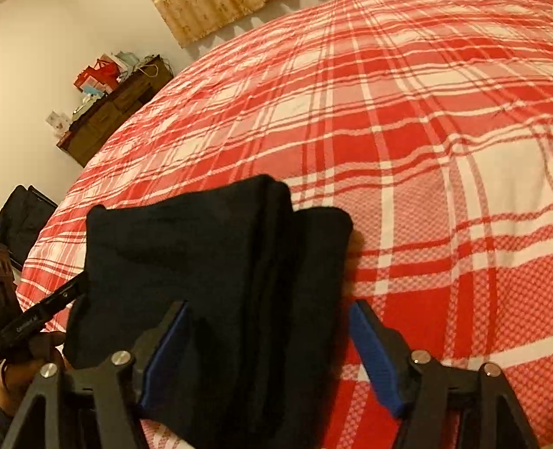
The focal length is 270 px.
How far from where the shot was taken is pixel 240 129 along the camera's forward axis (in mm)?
305

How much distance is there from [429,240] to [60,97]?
281.4cm

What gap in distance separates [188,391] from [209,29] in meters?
2.522

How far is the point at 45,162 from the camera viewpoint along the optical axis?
1604 millimetres

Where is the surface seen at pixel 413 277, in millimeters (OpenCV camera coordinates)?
(63, 23, 111)

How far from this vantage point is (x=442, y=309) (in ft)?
0.305

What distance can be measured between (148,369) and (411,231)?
128 millimetres

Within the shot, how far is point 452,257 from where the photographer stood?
0.101 meters

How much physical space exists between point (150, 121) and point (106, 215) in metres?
0.530

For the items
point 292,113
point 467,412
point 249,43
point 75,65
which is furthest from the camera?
point 75,65

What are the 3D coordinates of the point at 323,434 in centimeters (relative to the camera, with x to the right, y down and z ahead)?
(2.1, 8.9, 8.9)

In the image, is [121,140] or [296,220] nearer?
[296,220]

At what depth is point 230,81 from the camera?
0.493 meters

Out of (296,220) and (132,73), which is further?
(132,73)

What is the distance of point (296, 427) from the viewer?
0.288ft

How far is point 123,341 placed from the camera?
0.488 feet

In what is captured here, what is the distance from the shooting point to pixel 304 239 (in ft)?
0.432

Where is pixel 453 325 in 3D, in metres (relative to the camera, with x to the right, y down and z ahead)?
(0.068, 0.037, 0.082)

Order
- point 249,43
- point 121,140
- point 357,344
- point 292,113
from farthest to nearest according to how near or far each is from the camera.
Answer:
point 249,43, point 121,140, point 292,113, point 357,344

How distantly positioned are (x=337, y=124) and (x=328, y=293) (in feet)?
0.501

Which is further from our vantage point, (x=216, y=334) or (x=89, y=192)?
(x=89, y=192)

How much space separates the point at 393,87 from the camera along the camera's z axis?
0.217 m

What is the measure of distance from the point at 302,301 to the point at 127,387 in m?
0.081
